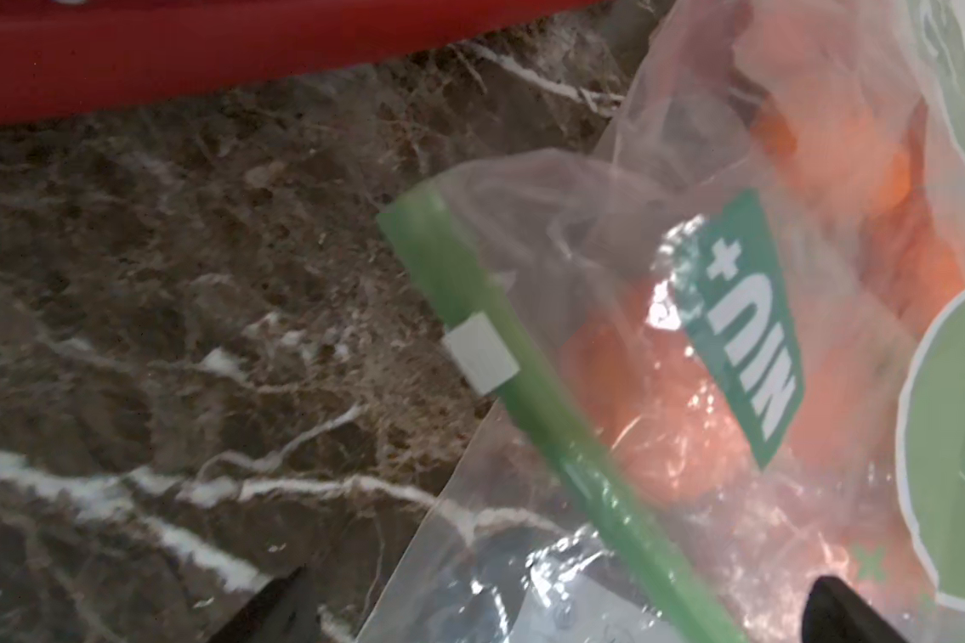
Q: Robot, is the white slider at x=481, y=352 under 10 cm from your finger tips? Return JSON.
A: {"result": true}
